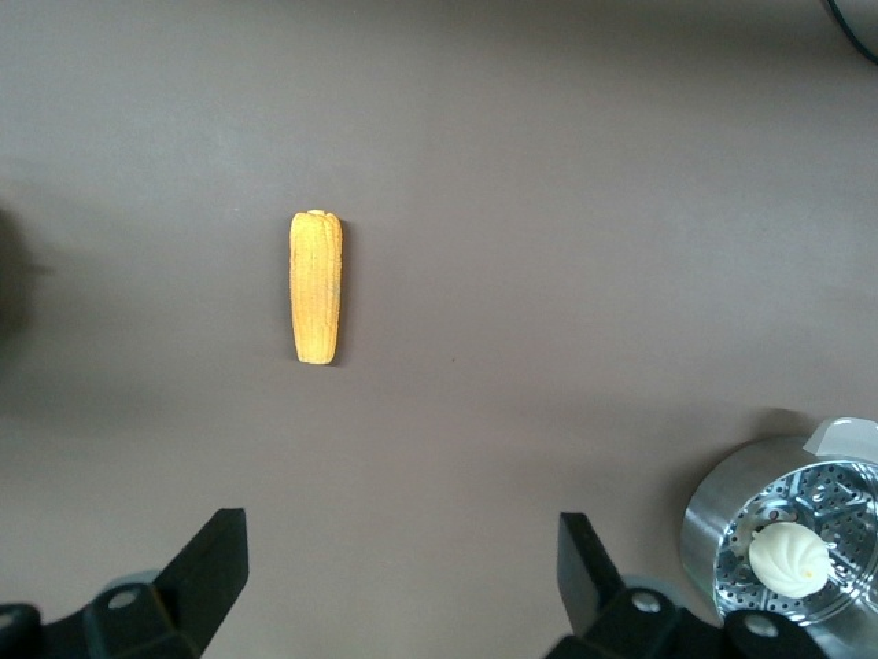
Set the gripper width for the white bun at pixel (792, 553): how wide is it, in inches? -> roughly 3.2 in
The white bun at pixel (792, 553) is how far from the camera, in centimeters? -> roughly 56.9 cm
